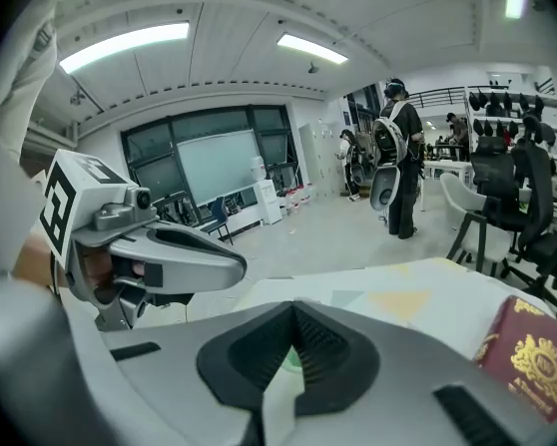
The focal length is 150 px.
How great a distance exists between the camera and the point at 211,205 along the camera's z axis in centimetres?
300.1

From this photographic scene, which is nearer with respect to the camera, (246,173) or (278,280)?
(278,280)

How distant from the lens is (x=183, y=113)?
92.95 inches

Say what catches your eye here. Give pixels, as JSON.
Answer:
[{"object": "green cup", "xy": [289, 360]}]

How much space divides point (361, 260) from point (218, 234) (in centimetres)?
249.0

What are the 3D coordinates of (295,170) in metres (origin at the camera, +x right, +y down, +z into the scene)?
(0.449, -1.408, 3.867)

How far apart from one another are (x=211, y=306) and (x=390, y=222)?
2160 mm

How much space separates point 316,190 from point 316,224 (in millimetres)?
1431

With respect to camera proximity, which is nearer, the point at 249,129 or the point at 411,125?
the point at 411,125

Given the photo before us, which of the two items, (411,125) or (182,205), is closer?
(411,125)

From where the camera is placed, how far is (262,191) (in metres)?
2.776

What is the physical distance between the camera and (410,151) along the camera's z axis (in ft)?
3.361

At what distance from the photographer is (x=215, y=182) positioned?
9.672 feet

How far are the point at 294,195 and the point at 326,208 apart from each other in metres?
0.745

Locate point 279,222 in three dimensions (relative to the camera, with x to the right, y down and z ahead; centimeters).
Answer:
(2.9, -2.1, 298.7)

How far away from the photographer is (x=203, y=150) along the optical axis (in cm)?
271.8

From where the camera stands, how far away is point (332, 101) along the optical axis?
339.5cm

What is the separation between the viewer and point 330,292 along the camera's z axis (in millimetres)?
284
